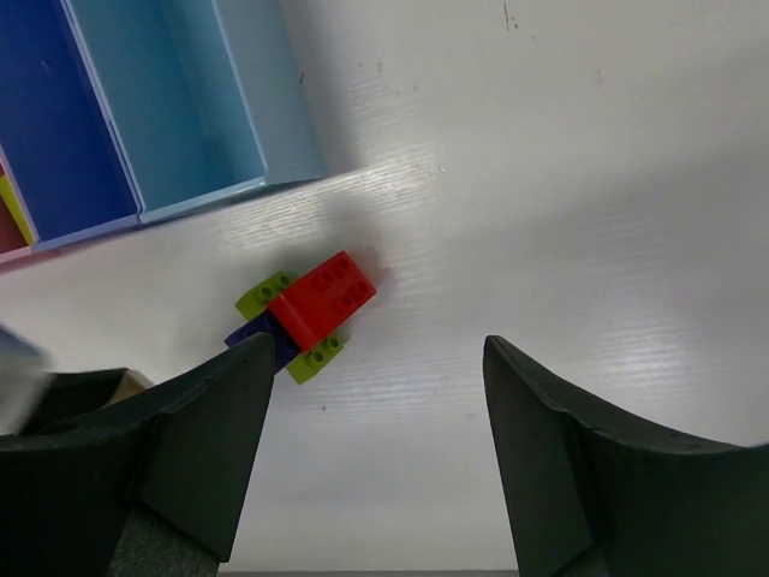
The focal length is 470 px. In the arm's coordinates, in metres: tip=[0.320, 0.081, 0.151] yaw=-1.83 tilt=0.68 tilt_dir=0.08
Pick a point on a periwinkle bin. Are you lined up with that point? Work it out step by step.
Periwinkle bin: pixel (48, 122)
Where the gripper would land if lowered vertically: (448, 266)
Gap right in the image: about -0.229 m
Gap up in the image: about 0.083 m
Image right, in the arm's axes = (cos(yaw), sin(yaw)) = (cos(-1.83), sin(-1.83)) = (-0.256, -0.967)
Image up, in the arm's axes = (-sin(yaw), cos(yaw)) = (0.967, -0.256)
Move = gap right * image right + gap up * image up = -0.229 * (-0.256, -0.967) + 0.083 * (0.967, -0.256) = (0.139, 0.200) m
Target = tip + move = (0.320, 0.081) + (0.139, 0.200) = (0.459, 0.281) m
Length of the move = sqrt(0.139^2 + 0.200^2) = 0.244 m
Lined up (within 0.02 m)? 0.244 >= 0.02, so no
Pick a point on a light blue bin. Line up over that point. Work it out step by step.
Light blue bin: pixel (179, 95)
Where the gripper would land if lowered vertically: (448, 266)
Gap right in the image: about -0.155 m
Gap up in the image: about 0.097 m
Image right, in the arm's axes = (cos(yaw), sin(yaw)) = (cos(-1.83), sin(-1.83)) = (-0.256, -0.967)
Image up, in the arm's axes = (-sin(yaw), cos(yaw)) = (0.967, -0.256)
Move = gap right * image right + gap up * image up = -0.155 * (-0.256, -0.967) + 0.097 * (0.967, -0.256) = (0.133, 0.125) m
Target = tip + move = (0.320, 0.081) + (0.133, 0.125) = (0.453, 0.206) m
Length of the move = sqrt(0.133^2 + 0.125^2) = 0.183 m
Lined up before moving (within 0.02 m)? 0.183 >= 0.02, so no
